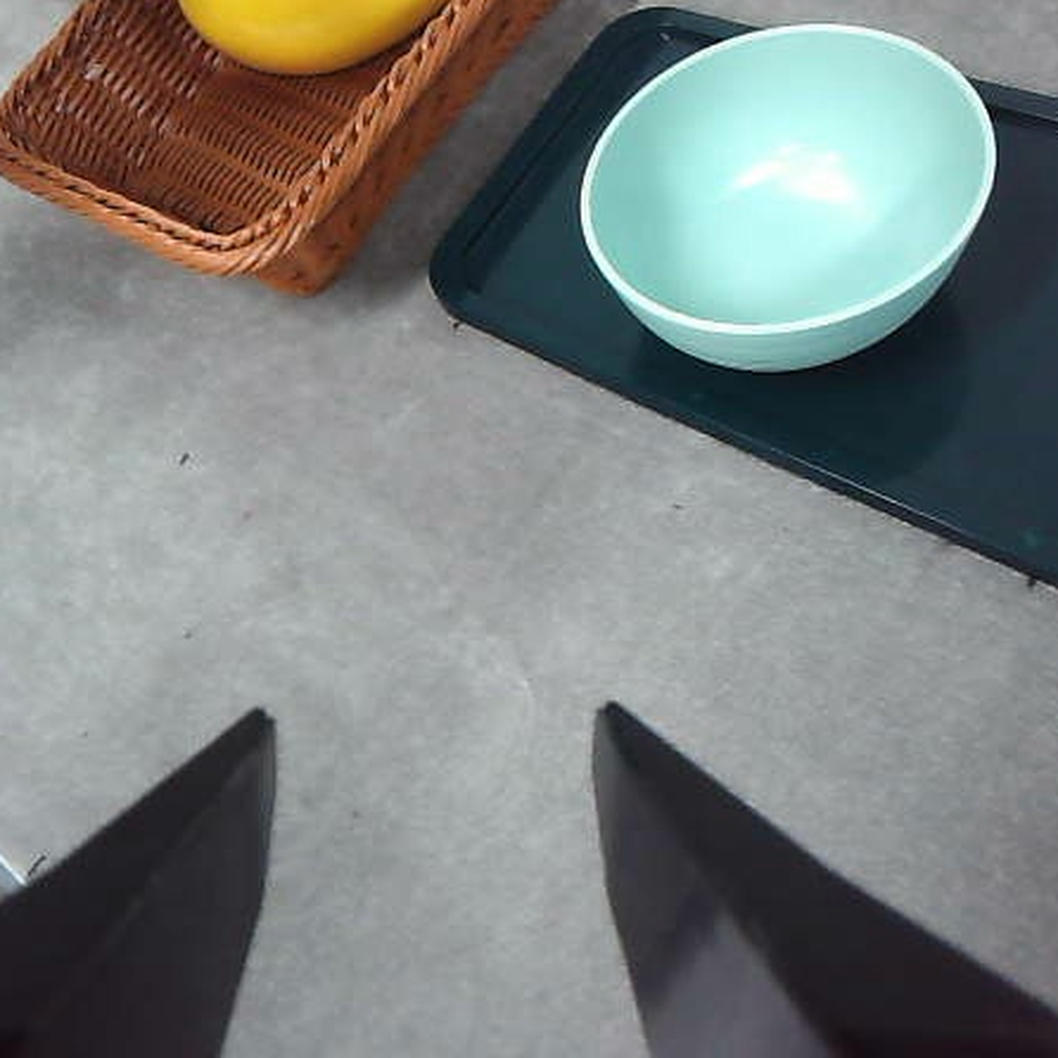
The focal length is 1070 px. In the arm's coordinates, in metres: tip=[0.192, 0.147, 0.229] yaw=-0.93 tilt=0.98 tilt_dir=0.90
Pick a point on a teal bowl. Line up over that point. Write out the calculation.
Teal bowl: pixel (786, 190)
Where the gripper would land: (702, 985)
Error right in the image ≈ 0.065 m
Error up in the image ≈ 0.253 m
Image right, in the arm's axes = (cos(yaw), sin(yaw)) = (cos(-0.93), sin(-0.93)) = (0.598, -0.802)
Image up, in the arm's axes = (-sin(yaw), cos(yaw)) = (0.802, 0.598)
Move = error right · image right + error up · image up = 0.065 · (0.598, -0.802) + 0.253 · (0.802, 0.598) = (0.242, 0.099) m
Goal = tip + move = (0.192, 0.147) + (0.242, 0.099) = (0.434, 0.246) m
Distance to move = √(0.242² + 0.099²) = 0.261 m
Lined up to begin with (within 0.02 m)? 0.261 ≥ 0.02, so no
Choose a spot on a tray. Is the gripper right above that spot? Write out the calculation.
Tray: pixel (1004, 423)
Where the gripper would land: (702, 985)
Error right in the image ≈ 0.112 m
Error up in the image ≈ 0.151 m
Image right, in the arm's axes = (cos(yaw), sin(yaw)) = (cos(-0.93), sin(-0.93)) = (0.598, -0.802)
Image up, in the arm's axes = (-sin(yaw), cos(yaw)) = (0.802, 0.598)
Move = error right · image right + error up · image up = 0.112 · (0.598, -0.802) + 0.151 · (0.802, 0.598) = (0.188, 0.000) m
Goal = tip + move = (0.192, 0.147) + (0.188, 0.000) = (0.380, 0.147) m
Distance to move = √(0.188² + 0.000²) = 0.188 m
Lined up (within 0.02 m)? 0.188 ≥ 0.02, so no
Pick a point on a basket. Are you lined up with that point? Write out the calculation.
Basket: pixel (233, 169)
Where the gripper would land: (702, 985)
Error right in the image ≈ -0.160 m
Error up in the image ≈ 0.338 m
Image right, in the arm's axes = (cos(yaw), sin(yaw)) = (cos(-0.93), sin(-0.93)) = (0.598, -0.802)
Image up, in the arm's axes = (-sin(yaw), cos(yaw)) = (0.802, 0.598)
Move = error right · image right + error up · image up = -0.160 · (0.598, -0.802) + 0.338 · (0.802, 0.598) = (0.175, 0.330) m
Goal = tip + move = (0.192, 0.147) + (0.175, 0.330) = (0.367, 0.477) m
Distance to move = √(0.175² + 0.330²) = 0.374 m
Lined up (within 0.02 m)? 0.374 ≥ 0.02, so no
